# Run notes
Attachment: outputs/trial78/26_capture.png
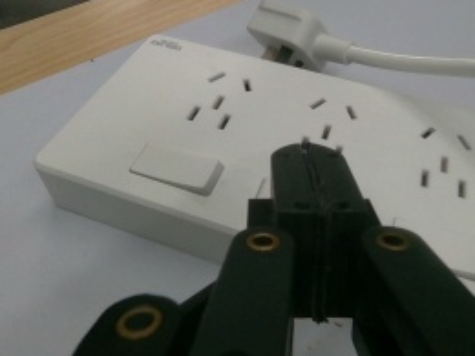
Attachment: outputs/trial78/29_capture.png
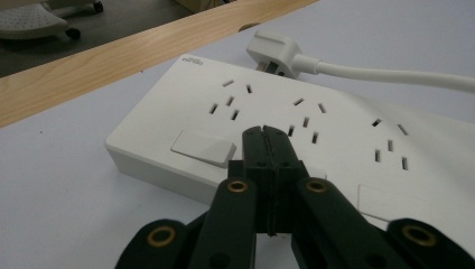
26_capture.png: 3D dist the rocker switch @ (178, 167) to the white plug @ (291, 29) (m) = 0.09
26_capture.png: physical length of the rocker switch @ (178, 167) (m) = 0.03
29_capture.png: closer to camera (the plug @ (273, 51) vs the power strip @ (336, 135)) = power strip
